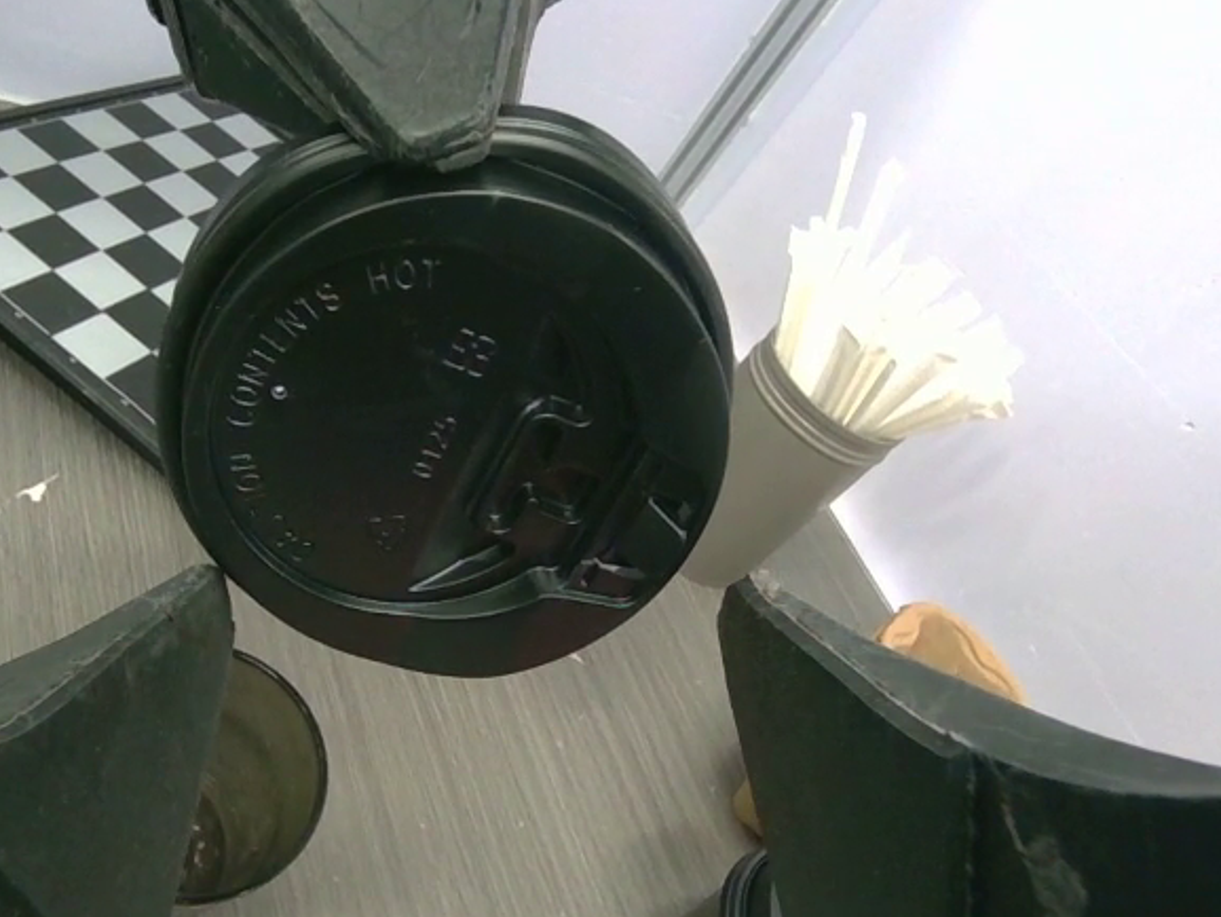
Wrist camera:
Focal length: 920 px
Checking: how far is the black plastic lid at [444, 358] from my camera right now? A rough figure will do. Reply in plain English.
Along the camera's viewing axis, the black plastic lid at [444, 358] is 123 mm out.
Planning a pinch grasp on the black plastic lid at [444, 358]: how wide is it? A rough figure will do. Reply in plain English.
The estimated width of the black plastic lid at [444, 358] is 79 mm.
